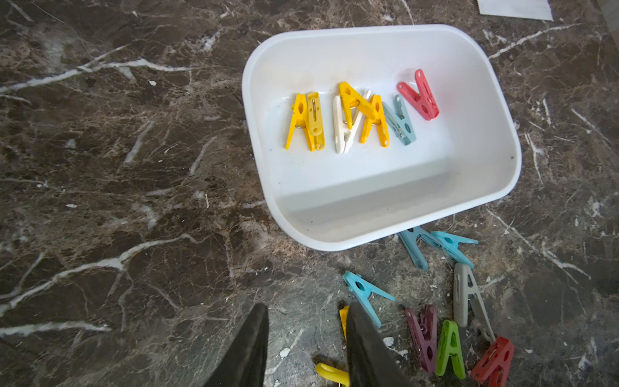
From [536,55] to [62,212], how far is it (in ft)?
2.016

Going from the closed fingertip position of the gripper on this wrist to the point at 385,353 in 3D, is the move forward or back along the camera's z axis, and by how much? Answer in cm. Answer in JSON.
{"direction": "back", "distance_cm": 2.8}

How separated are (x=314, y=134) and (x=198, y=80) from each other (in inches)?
4.98

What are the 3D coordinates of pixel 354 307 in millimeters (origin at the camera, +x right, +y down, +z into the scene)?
(20, 45, 91)

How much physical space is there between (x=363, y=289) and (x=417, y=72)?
0.730 ft

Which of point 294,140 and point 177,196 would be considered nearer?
point 177,196

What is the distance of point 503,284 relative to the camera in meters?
0.253

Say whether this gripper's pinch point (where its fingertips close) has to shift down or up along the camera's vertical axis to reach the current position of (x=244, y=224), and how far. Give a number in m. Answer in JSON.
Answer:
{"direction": "up", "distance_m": 0.024}

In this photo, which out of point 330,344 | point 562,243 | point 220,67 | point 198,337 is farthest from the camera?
point 562,243

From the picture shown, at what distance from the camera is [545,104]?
320 millimetres

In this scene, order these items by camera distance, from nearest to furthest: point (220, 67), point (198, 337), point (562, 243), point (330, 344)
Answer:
point (198, 337)
point (330, 344)
point (220, 67)
point (562, 243)

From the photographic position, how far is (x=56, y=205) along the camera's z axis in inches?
6.84

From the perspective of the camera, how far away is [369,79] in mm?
246

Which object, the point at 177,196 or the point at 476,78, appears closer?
the point at 177,196

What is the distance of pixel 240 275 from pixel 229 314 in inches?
1.24

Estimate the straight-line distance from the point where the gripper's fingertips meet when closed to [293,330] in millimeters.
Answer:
121

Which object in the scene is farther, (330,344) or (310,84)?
(310,84)

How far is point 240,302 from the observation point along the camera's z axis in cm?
19.1

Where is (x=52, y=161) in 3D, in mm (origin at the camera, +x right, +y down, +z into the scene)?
(-210, -25, 178)

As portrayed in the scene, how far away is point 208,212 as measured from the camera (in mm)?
197

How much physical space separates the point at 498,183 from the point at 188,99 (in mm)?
303

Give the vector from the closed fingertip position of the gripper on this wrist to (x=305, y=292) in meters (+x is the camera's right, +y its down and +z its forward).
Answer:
(-0.001, 0.037, 0.109)

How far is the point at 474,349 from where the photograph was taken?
0.232 metres

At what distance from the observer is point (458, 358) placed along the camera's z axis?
0.216 meters

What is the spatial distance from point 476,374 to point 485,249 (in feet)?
0.407

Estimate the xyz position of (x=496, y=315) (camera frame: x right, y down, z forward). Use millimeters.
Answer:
(216, 129, 244)

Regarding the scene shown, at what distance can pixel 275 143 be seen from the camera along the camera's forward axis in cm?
21.8
